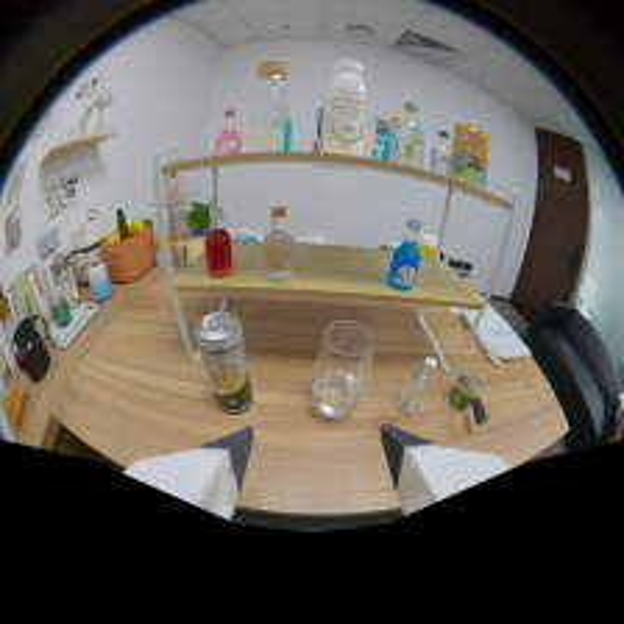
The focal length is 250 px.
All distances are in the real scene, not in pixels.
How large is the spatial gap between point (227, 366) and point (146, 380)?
0.22 meters

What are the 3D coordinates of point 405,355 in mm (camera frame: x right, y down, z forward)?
(183, 82, 450)

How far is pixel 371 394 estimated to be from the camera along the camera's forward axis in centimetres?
36.9

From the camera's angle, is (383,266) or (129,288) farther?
(129,288)

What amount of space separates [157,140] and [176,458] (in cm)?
164.0

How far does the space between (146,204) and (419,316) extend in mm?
1466

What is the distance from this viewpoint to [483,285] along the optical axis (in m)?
2.30

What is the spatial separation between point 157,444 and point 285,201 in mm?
2016

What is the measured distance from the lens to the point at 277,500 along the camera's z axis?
8.70 inches

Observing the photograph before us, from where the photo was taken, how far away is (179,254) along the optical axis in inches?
27.81

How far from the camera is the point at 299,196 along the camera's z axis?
6.192 ft

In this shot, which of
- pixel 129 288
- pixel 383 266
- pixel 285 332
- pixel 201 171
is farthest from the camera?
pixel 201 171

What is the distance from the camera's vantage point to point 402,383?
0.39m

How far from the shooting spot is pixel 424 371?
0.987ft

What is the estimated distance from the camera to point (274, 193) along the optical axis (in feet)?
6.15

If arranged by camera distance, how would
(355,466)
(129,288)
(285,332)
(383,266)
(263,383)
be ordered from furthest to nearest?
(129,288)
(285,332)
(383,266)
(263,383)
(355,466)

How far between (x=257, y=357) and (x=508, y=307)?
3.12 meters

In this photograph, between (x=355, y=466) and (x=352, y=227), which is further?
(x=352, y=227)

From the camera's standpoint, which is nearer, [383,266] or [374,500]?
[374,500]

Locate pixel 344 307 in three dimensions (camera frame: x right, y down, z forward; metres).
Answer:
(0.076, -0.014, 0.579)

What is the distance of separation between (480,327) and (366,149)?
70.70 inches

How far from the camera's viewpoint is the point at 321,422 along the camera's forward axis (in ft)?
1.06

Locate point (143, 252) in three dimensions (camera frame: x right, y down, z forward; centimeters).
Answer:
(-56.6, -20.7, 65.4)
